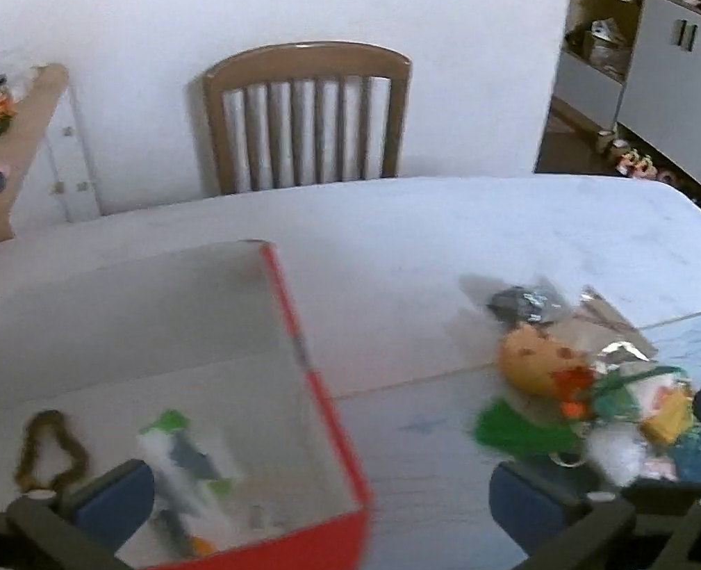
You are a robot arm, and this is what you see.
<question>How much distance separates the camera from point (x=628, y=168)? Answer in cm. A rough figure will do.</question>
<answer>About 235 centimetres</answer>
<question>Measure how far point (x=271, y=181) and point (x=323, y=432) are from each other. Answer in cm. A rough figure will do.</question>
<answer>About 101 centimetres</answer>
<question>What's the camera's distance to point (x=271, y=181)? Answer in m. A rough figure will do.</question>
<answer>About 1.20 metres</answer>
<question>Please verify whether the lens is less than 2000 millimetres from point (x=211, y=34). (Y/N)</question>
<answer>Y</answer>
